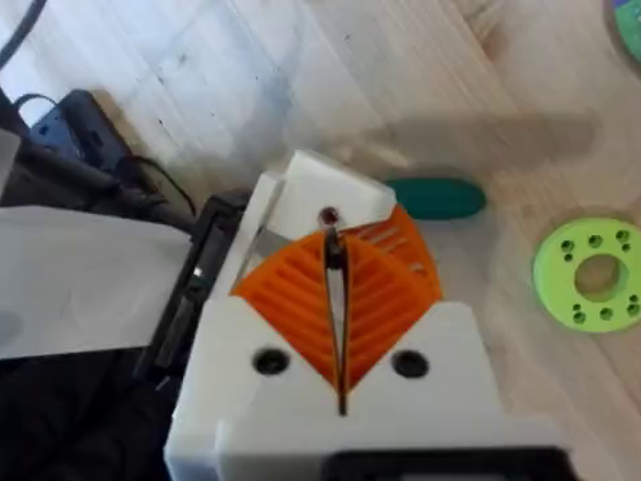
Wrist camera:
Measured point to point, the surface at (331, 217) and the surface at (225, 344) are 115 mm apart.
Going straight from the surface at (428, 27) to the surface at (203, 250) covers 255 mm.
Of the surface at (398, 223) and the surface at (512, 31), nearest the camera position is the surface at (398, 223).
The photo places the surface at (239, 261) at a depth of 224 mm.
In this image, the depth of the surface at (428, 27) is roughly 364 mm.
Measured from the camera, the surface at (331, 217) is 228 mm away.
